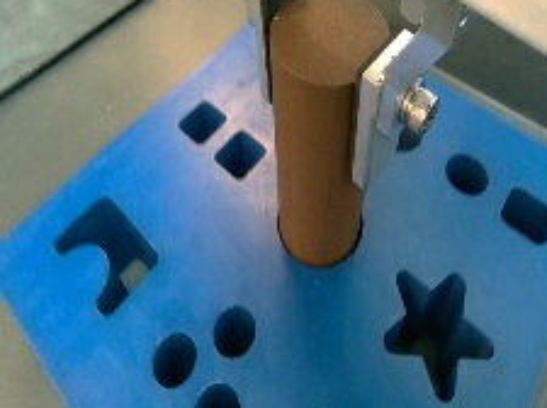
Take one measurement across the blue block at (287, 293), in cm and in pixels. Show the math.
True size ≈ 25.4 cm
Endpoints: (23, 225), (546, 360)
Size in pixels = √((546 - 23)² + (360 - 225)²) = 540 px
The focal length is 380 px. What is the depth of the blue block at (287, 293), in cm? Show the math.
Depth = focal length · true size / size in pixels = 380 · 25.4 / 540 = 17.9 cm
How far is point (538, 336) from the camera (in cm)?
16.3
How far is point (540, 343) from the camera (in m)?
0.161
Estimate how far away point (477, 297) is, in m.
0.172
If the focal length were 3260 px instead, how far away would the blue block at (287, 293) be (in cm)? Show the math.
Depth = focal length · true size / size in pixels = 3260 · 25.4 / 540 = 153.3 cm
